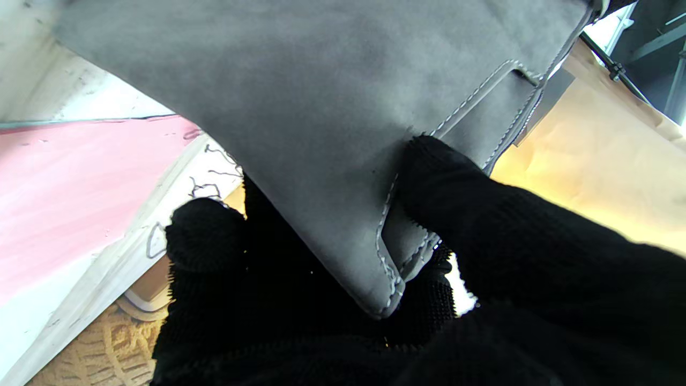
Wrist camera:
Work out how far the spot at pixel [113, 280] is from the camera's viewpoint. Use centimeters. Answer in JSON. -> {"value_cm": 38.0}
Work out how far the spot at pixel [637, 225] is from the camera's viewpoint. Use centimeters. Answer in JSON. -> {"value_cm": 73.3}
Work out how far the spot at pixel [344, 277] is from the camera's viewpoint. Use centimeters. Answer in JSON. -> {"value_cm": 9.8}
Work out how far the spot at pixel [568, 139] is from the camera's viewpoint. Use centimeters. Answer in JSON. -> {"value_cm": 75.1}
Work out how far the spot at pixel [438, 106] is from the camera's viewpoint. Use centimeters. Answer in JSON. -> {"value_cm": 12.4}
Work out how far the spot at pixel [246, 74] is from the camera's viewpoint. Use centimeters. Answer in JSON. -> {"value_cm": 10.5}
How far does the spot at pixel [567, 94] lie from the point of view of this shot, in centimeters? Answer in JSON. -> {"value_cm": 79.2}
